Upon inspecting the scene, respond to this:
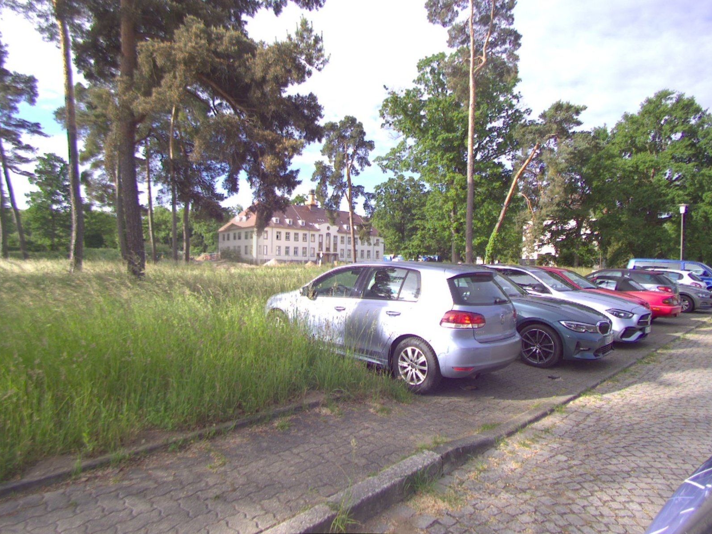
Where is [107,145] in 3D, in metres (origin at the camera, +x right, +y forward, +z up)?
(-4.38, 7.64, 2.07)

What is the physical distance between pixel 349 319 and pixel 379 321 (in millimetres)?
522

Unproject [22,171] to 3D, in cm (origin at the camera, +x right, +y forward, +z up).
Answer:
(-3295, 4259, 910)

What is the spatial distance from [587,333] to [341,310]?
3.67 meters

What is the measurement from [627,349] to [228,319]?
729cm

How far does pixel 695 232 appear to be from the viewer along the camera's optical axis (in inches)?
2716

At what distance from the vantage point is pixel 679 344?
916 cm

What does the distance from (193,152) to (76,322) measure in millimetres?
4627

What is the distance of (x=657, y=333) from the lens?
10.4 metres

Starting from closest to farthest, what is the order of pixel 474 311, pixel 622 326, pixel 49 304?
pixel 49 304 → pixel 474 311 → pixel 622 326

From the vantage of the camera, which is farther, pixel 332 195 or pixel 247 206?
pixel 332 195

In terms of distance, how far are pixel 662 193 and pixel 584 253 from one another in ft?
40.9

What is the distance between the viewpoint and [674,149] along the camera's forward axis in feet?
204

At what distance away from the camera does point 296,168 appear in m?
10.3

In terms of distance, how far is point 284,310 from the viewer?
492 centimetres

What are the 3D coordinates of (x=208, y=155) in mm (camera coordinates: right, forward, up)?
(-2588, 7633, 1869)

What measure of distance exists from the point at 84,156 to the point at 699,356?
175 ft

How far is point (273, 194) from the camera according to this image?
31.8 ft

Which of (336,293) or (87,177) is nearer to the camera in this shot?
(336,293)

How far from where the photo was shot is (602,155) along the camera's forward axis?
58.7 metres

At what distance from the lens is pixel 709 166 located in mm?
61721

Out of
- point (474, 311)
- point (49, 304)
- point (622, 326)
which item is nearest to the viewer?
point (49, 304)

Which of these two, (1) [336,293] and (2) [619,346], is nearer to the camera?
(1) [336,293]
